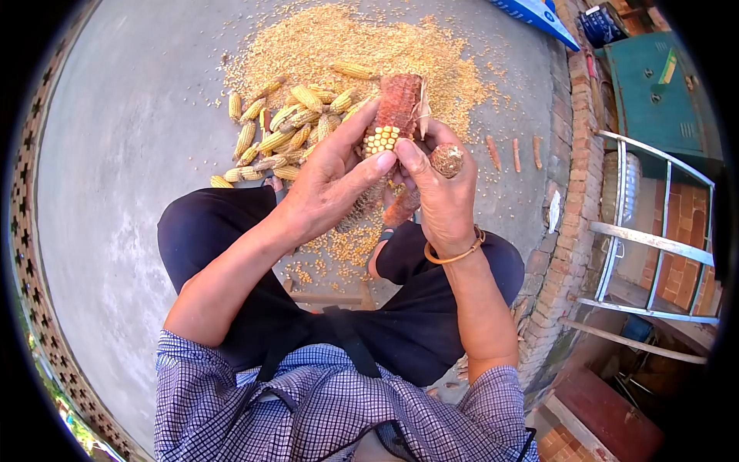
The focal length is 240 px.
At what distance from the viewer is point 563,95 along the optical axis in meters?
0.760

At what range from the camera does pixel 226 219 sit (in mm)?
261

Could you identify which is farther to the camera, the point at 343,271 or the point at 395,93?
the point at 343,271

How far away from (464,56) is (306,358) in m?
1.059

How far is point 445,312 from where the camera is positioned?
35.4 centimetres

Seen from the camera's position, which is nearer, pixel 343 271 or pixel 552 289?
pixel 343 271

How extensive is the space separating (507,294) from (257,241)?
13.41 inches

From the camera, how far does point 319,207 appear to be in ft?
0.597

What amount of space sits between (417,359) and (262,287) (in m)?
0.295

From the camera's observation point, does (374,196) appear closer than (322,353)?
Yes

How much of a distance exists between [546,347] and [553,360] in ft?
0.769

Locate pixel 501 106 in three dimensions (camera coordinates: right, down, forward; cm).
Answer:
(51.2, -47.6, 73.5)

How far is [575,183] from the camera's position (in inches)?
31.81

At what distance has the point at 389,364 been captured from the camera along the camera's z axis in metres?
0.359

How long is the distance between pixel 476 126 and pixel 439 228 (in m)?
0.715

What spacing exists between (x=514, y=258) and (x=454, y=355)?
0.208 metres

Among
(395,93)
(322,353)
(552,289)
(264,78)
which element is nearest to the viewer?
(395,93)

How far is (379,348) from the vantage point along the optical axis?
37.1 centimetres

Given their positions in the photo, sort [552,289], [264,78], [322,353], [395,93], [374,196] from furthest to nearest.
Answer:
[552,289], [264,78], [322,353], [374,196], [395,93]

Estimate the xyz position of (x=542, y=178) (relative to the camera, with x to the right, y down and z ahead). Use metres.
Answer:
(0.748, -0.218, 0.818)

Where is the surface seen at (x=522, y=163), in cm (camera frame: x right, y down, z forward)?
(60.6, -25.9, 78.0)

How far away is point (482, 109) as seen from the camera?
726mm

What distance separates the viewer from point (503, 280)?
30.3 centimetres
